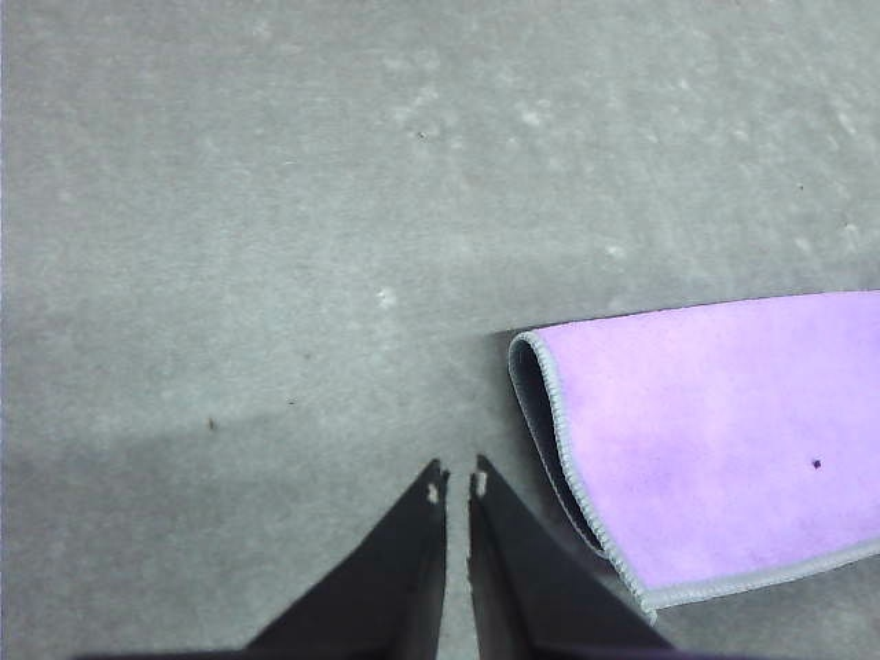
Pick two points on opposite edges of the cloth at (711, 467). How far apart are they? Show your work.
Physical size ≈ 12.5 cm
Edge pixels: (691, 308), (728, 593)
Apparent size = √((728 - 691)² + (593 - 308)²) = 287 px
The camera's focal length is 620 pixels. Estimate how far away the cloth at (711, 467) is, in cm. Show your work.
Depth = focal length × physical size / apparent size = 620 × 12.5 / 287 = 27.0 cm
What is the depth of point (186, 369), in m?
0.23
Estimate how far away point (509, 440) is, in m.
0.26
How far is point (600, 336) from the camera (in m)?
0.27
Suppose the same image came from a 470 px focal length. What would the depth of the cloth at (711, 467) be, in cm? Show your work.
Depth = focal length × physical size / apparent size = 470 × 12.5 / 287 = 20.5 cm
